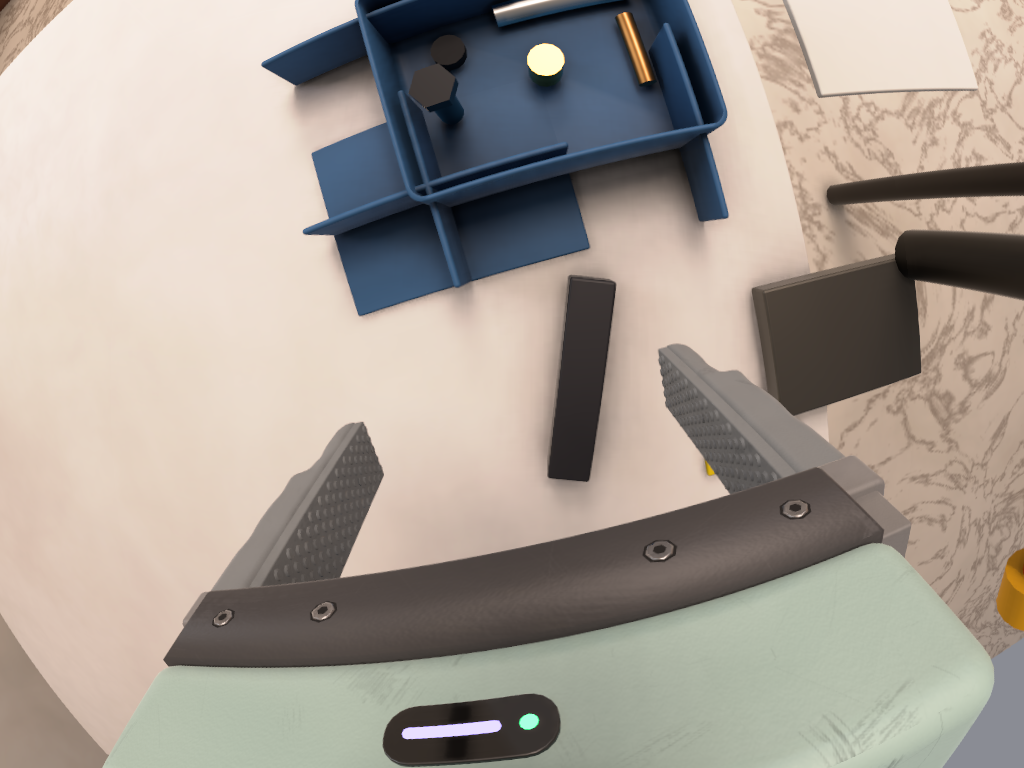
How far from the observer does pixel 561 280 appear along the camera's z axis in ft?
1.054

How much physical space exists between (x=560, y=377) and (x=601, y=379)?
0.082ft

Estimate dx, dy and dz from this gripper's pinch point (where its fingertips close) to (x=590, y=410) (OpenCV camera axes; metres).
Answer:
(0.048, 0.005, 0.128)

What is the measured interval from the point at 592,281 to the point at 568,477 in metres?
0.126

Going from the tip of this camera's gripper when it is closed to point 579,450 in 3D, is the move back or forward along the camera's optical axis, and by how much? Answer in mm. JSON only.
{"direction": "forward", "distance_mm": 136}

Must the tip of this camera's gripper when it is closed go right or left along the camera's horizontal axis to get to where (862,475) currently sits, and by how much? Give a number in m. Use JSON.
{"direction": "right", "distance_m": 0.063}

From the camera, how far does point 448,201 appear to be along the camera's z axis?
0.281m

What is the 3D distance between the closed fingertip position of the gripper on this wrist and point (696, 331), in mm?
190

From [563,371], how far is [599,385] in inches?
0.94

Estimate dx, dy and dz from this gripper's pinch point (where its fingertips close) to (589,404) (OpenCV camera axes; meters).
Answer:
(0.047, 0.001, 0.127)

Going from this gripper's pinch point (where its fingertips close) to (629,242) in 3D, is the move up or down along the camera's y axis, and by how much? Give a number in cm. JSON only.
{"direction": "up", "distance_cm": 10.2}

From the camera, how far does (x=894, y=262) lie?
10.97 inches

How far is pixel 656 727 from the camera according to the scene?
1.55 inches

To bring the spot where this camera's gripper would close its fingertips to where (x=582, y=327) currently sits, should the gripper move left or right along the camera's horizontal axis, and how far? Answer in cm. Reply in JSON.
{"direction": "right", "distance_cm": 4.1}

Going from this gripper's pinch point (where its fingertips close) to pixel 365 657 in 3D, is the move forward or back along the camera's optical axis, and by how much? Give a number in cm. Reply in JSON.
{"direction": "back", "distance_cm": 12.7}

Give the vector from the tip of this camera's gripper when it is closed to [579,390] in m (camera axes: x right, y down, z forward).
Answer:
(0.040, -0.007, 0.126)

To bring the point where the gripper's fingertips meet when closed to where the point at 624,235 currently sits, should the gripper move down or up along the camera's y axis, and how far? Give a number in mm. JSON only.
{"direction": "up", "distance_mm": 106}

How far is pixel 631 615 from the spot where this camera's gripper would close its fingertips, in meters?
0.131

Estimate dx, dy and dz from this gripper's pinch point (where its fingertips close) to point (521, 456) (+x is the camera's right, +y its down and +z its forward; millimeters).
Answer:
(6, 39, 170)

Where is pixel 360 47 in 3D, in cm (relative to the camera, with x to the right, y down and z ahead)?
(-9.8, -21.8, 27.1)
